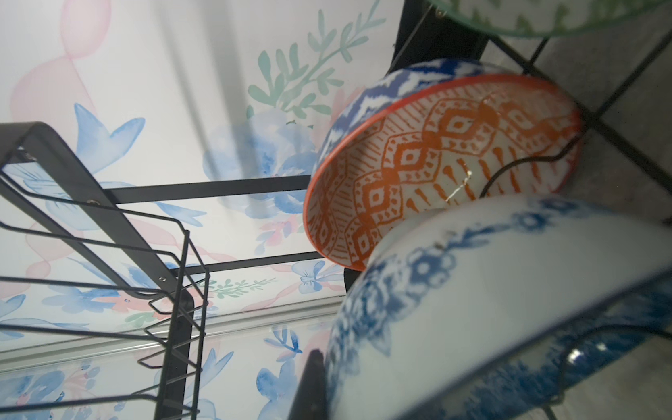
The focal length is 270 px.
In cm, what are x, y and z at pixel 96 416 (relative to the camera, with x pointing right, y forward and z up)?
(-44.5, 49.5, -36.2)

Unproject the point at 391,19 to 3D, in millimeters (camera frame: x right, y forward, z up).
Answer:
(42, 212, 139)

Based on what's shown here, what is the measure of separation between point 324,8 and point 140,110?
0.173 meters

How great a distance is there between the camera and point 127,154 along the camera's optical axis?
10.28 inches

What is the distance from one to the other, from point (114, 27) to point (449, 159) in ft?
0.784

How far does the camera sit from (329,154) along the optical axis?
95 millimetres

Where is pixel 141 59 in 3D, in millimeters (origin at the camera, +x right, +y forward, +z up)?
(-147, 203, 106)

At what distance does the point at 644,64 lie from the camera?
0.081m

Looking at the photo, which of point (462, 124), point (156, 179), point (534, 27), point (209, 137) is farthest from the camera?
point (156, 179)

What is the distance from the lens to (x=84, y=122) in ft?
0.761

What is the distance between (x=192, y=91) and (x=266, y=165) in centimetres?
9.7

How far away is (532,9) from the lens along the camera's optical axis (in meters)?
0.075

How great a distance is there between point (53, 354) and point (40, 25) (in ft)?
2.083

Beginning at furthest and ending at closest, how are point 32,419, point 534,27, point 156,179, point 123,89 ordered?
point 32,419 → point 156,179 → point 123,89 → point 534,27

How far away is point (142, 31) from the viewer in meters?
0.191

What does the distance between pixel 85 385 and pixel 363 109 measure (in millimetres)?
746

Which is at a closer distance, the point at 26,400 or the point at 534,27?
the point at 534,27

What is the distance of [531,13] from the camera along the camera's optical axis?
0.075 meters

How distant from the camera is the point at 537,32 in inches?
2.94

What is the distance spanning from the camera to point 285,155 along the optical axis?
0.970ft

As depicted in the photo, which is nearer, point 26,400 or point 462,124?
point 462,124

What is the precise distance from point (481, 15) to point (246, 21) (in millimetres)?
180

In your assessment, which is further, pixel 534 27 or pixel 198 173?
pixel 198 173
